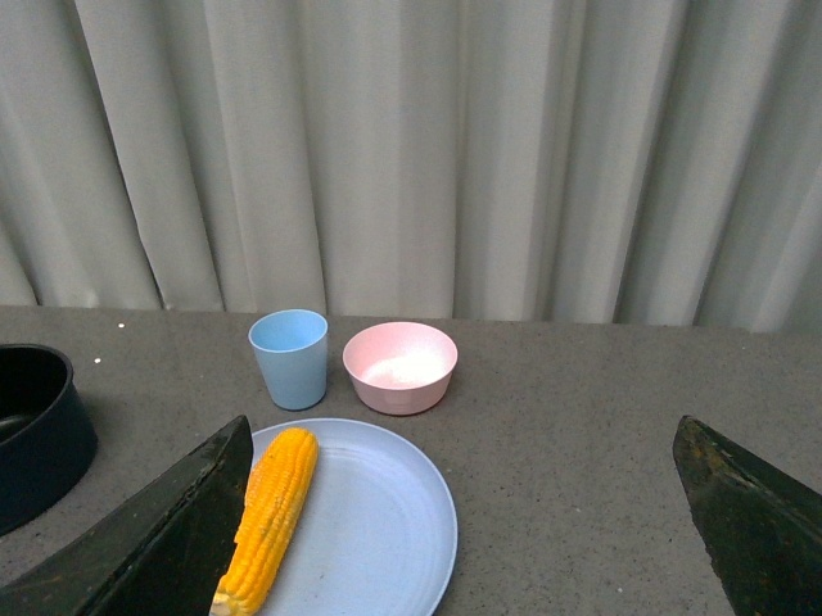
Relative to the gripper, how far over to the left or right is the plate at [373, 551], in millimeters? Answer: 37 mm left
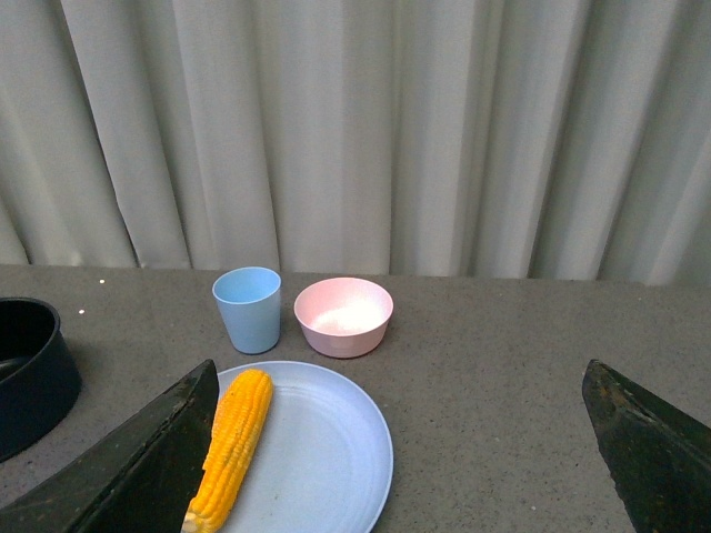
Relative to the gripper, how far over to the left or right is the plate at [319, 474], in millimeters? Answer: 40 mm left
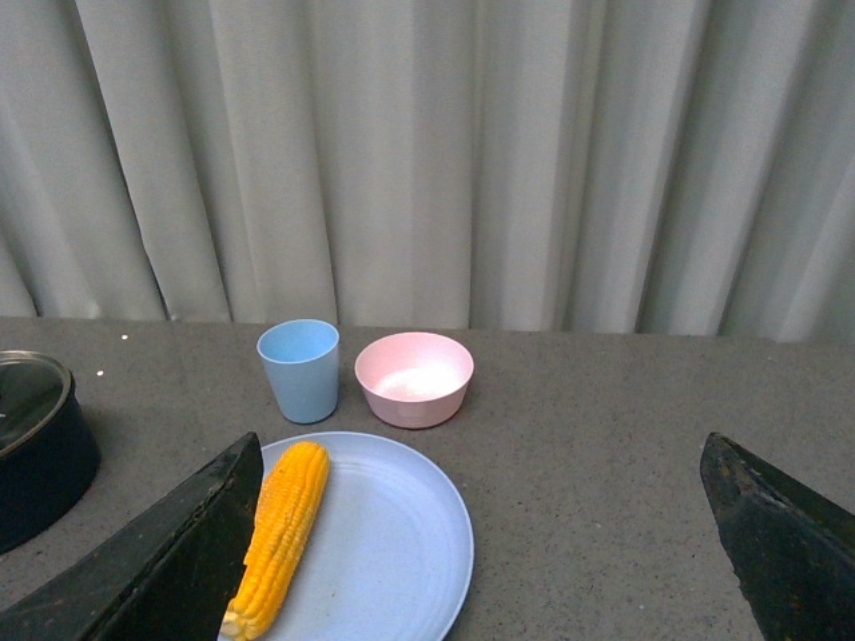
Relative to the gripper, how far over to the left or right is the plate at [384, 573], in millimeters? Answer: 40 mm left
